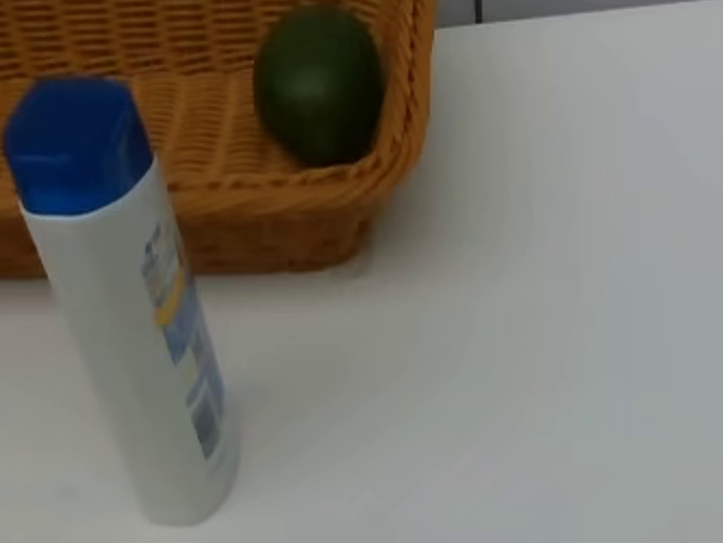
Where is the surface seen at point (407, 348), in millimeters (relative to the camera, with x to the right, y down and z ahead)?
(18, 31, 520)

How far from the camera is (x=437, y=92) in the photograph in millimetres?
644

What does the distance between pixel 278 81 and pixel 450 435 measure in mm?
181

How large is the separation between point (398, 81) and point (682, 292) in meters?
0.145

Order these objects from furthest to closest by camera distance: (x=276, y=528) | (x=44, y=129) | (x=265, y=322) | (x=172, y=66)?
(x=172, y=66) → (x=265, y=322) → (x=276, y=528) → (x=44, y=129)

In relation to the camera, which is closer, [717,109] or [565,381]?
[565,381]

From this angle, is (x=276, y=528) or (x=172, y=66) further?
(x=172, y=66)

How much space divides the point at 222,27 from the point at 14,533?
0.289m

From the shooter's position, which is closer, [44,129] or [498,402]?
[44,129]

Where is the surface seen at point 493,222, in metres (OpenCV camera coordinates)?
(0.058, -0.021, 0.569)

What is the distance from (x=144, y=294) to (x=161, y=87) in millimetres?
293

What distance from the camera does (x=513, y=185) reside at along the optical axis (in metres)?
0.585

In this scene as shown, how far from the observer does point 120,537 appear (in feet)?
1.537

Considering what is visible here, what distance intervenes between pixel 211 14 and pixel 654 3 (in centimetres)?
23.1

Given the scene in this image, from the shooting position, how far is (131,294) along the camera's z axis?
1.279 ft

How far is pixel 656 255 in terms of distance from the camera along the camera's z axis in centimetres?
54.2

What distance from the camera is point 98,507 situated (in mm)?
480

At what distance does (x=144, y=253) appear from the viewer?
38.7 centimetres

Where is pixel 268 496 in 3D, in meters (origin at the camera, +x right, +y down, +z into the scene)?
(-0.034, 0.082, 0.474)

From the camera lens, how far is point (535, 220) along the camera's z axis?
1.860ft

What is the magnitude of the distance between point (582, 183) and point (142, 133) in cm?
25.5

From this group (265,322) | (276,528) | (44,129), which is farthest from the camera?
(265,322)

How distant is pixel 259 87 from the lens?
0.587 m
